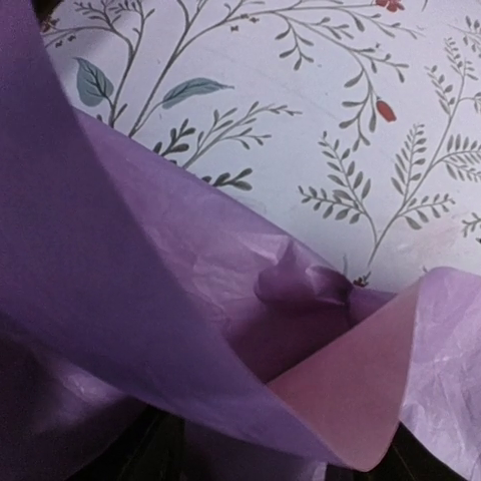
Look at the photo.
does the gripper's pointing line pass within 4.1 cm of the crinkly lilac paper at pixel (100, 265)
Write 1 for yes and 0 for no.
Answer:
0
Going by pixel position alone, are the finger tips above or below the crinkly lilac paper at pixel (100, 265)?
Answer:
below
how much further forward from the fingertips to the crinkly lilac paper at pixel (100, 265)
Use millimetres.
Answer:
24 mm
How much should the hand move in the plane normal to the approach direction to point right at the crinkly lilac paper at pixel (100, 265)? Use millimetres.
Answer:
53 mm to the left / 36 mm up
